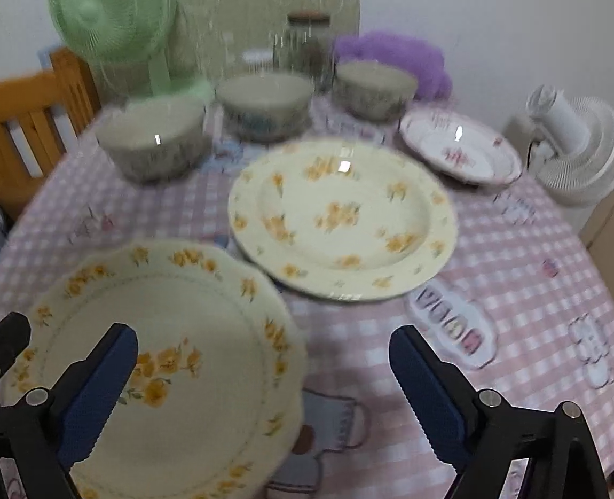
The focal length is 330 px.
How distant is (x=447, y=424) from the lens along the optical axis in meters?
0.072

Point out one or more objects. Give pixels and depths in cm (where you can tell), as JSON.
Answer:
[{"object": "white fan", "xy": [581, 149]}, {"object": "glass jar", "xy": [308, 42]}, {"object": "purple cushion", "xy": [394, 55], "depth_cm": 49.4}]

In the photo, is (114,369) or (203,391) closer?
(114,369)

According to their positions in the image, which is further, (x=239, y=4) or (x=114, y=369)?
(x=239, y=4)

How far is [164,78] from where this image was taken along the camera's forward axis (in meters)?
0.465

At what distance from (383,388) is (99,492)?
0.195 metres

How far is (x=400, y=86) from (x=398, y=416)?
446mm

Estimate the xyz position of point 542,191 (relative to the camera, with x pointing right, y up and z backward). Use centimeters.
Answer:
(33.9, 7.6, -37.5)

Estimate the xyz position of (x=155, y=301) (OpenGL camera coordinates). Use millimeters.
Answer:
(-115, -41, -231)

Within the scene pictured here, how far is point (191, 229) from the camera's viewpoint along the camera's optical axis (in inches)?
11.74

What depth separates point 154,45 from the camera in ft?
1.155

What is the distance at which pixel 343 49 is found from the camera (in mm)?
521

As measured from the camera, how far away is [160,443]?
0.542ft

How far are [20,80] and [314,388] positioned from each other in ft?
2.648

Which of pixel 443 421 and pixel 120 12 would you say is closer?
pixel 443 421

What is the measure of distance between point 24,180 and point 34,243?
2.029ft

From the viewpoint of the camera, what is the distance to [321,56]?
0.478m

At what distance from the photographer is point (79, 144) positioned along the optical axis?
41.2cm
